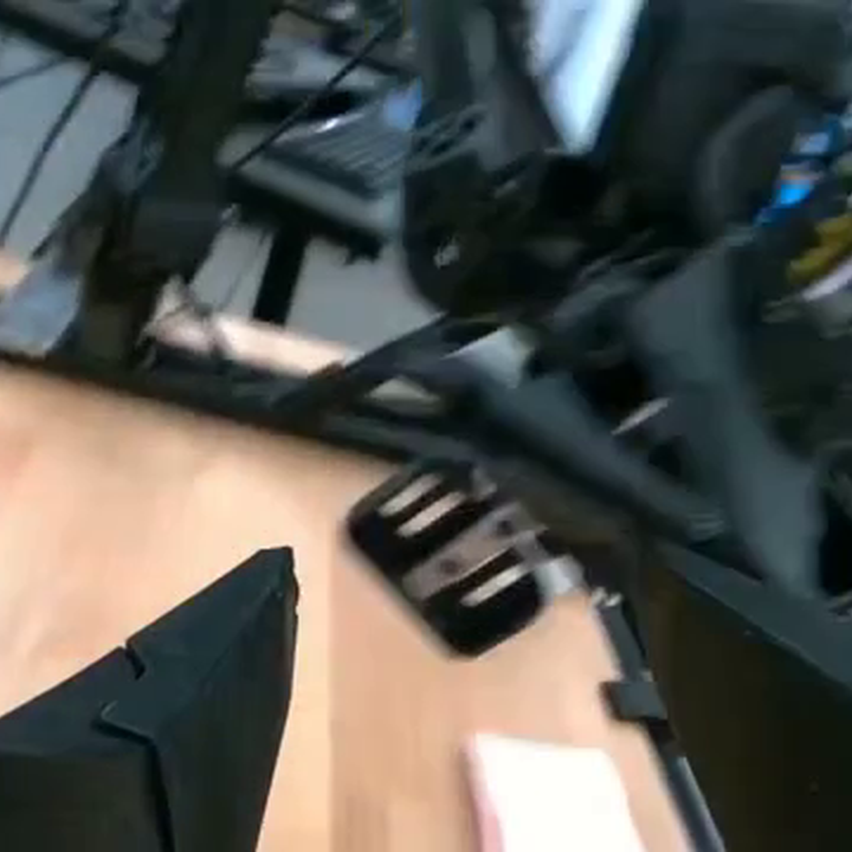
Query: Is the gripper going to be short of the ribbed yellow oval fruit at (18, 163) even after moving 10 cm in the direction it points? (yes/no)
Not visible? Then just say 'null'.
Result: null
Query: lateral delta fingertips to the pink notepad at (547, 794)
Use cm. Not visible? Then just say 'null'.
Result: Right by 6.2 cm.
